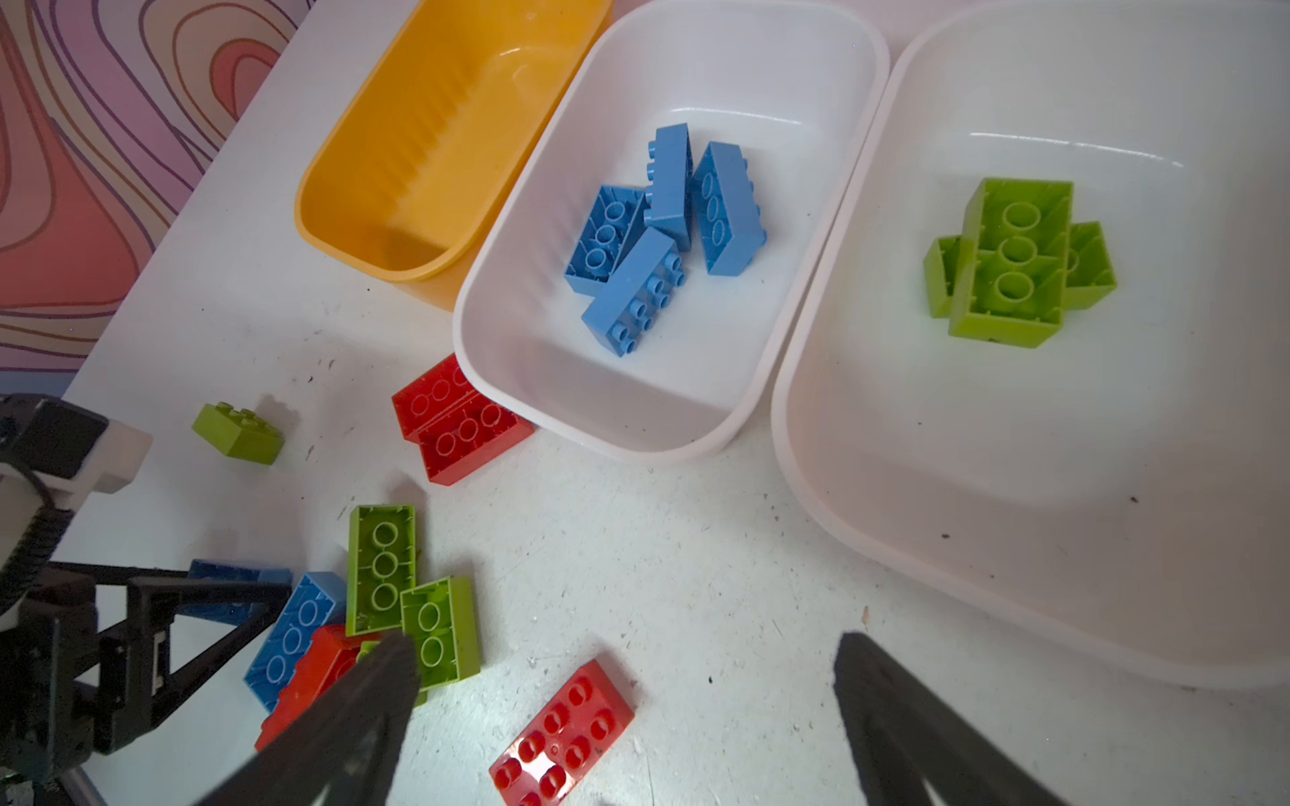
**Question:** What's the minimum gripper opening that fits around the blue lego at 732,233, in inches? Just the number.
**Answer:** 1.3

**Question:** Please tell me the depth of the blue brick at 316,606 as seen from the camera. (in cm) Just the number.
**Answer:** 26.3

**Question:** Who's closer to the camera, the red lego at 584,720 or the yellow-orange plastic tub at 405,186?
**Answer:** red lego

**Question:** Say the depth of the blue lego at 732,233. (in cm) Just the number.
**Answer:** 23.7

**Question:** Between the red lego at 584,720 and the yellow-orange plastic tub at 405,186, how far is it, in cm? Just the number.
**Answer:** 37.4

